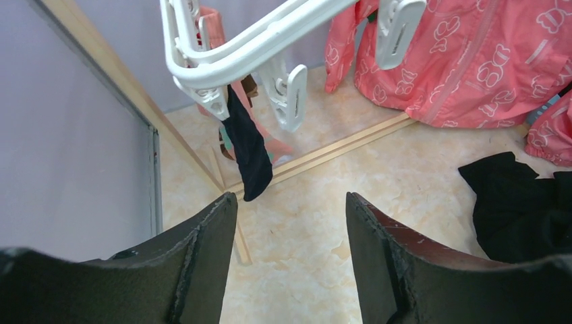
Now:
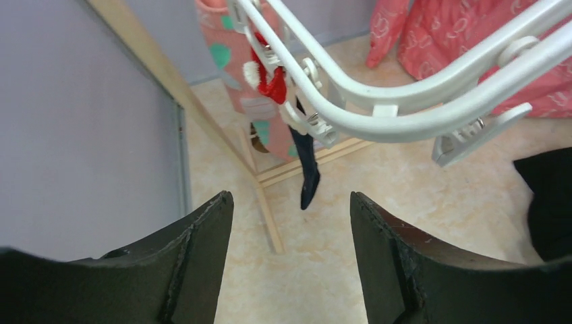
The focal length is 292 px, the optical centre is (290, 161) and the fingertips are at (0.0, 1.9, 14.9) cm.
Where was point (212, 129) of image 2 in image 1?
[184, 149]
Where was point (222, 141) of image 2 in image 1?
[194, 161]
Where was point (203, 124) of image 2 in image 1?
[175, 145]
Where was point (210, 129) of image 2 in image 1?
[182, 149]
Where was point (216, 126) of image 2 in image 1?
[188, 147]
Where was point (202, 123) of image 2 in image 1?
[174, 144]
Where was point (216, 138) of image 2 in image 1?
[187, 157]
